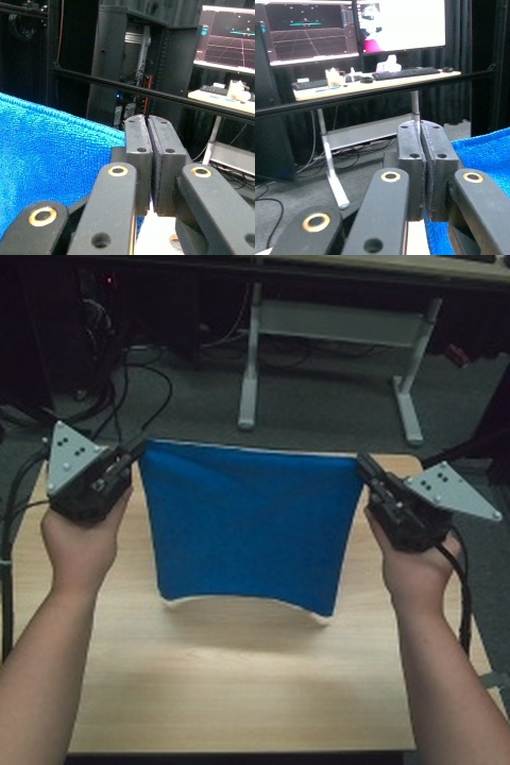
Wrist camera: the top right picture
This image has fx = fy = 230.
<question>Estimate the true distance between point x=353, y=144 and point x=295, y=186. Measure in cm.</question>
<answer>~52.8 centimeters</answer>
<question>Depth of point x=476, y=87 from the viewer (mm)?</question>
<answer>~1422 millimeters</answer>
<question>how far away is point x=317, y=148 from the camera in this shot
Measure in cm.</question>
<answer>~199.9 centimeters</answer>
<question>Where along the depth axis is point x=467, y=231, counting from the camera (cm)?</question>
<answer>~6.6 centimeters</answer>
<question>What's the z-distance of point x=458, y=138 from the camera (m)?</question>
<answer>~2.280 meters</answer>
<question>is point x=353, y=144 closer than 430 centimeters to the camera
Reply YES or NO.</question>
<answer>YES</answer>
